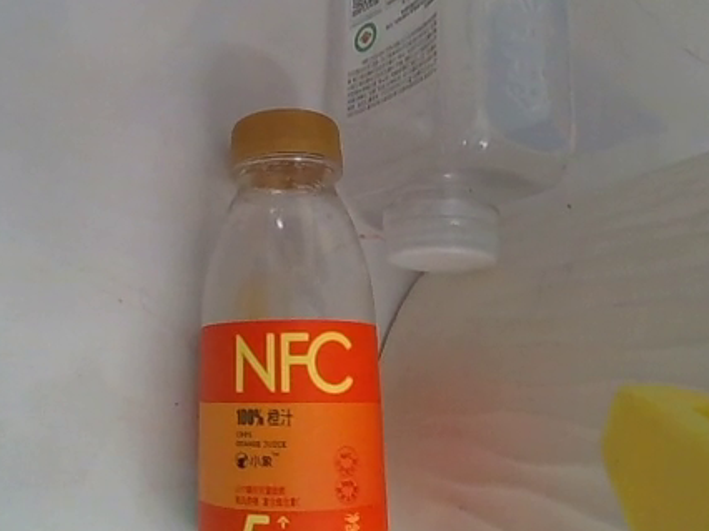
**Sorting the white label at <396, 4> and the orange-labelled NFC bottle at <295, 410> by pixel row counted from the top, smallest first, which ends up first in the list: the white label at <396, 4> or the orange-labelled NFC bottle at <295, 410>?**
the white label

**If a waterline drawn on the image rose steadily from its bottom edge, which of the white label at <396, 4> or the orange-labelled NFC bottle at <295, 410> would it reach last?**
the white label

